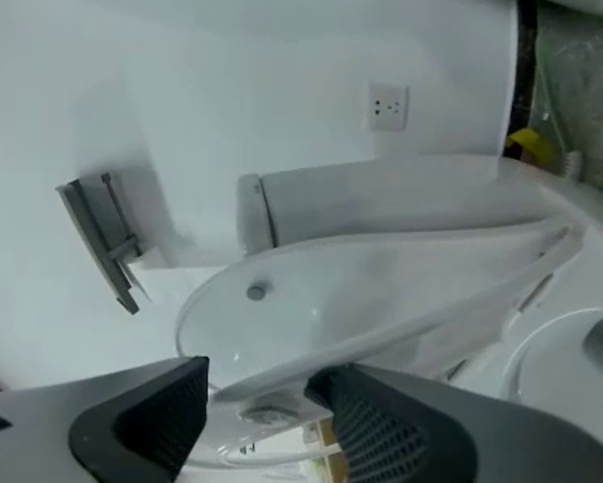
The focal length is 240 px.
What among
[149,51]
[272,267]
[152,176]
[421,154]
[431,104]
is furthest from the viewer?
[421,154]

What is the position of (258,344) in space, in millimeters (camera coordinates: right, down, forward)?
(-33, 83, 183)

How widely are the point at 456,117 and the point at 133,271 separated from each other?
2.327ft

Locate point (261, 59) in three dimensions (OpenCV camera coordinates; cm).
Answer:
(-5.4, -27.8, 31.6)

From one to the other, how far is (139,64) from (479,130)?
2.174ft

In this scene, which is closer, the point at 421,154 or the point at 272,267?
the point at 272,267

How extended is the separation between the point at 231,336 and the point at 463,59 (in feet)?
1.98

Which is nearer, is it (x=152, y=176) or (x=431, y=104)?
(x=152, y=176)

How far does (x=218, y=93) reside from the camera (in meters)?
0.33

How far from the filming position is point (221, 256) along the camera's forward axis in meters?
0.45

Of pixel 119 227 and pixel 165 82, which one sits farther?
pixel 119 227

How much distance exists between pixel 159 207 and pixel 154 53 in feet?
0.86

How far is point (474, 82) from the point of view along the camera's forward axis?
39.7cm

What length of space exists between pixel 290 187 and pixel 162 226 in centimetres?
33.7

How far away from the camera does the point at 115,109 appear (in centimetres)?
29.2

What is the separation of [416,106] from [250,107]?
12.02 inches

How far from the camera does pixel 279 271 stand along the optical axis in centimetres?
15.8

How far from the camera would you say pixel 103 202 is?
0.36 meters

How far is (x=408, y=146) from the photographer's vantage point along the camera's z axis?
0.45 metres

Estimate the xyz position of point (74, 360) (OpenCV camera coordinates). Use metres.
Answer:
(-0.803, 0.435, 0.592)

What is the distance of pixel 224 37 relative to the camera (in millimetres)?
283

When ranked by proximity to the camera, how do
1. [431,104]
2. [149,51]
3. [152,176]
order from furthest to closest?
[431,104], [152,176], [149,51]

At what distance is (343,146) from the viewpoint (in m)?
0.42
